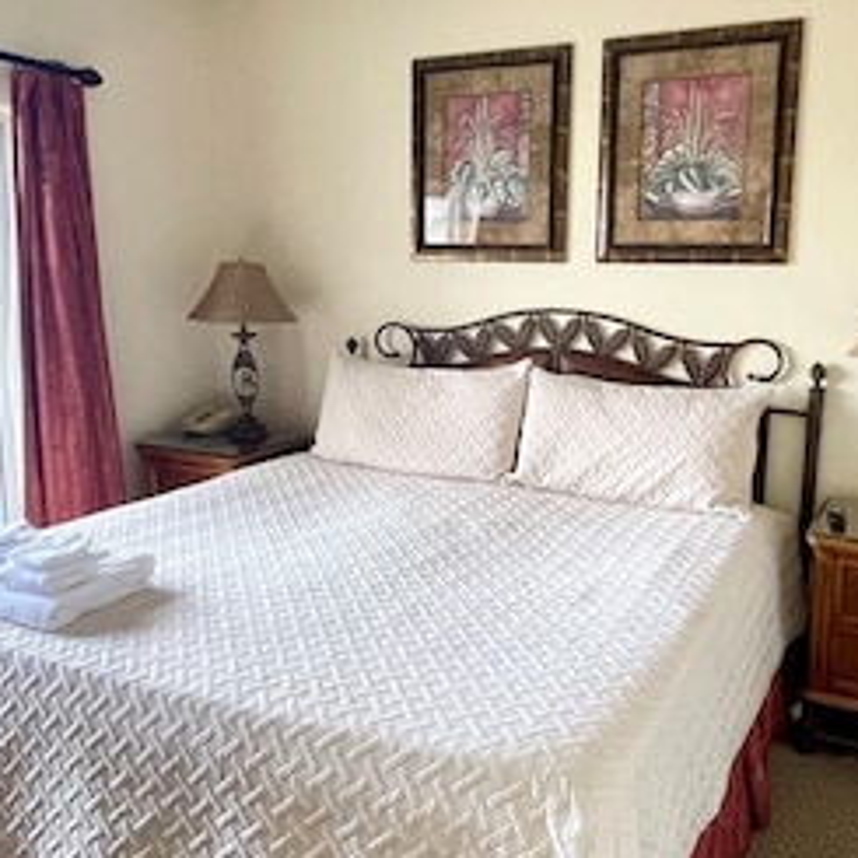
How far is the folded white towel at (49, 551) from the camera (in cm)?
195.1
